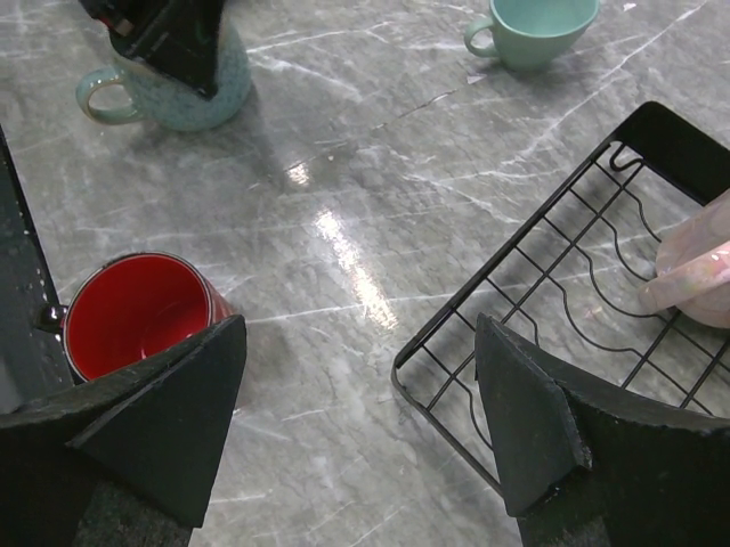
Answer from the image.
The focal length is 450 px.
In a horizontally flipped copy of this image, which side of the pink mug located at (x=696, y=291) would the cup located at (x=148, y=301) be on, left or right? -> right
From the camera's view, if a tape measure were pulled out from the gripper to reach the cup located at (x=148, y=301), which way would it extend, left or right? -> left
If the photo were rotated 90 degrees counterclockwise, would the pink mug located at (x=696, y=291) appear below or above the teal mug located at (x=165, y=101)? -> above
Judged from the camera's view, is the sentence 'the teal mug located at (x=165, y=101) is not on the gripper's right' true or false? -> true
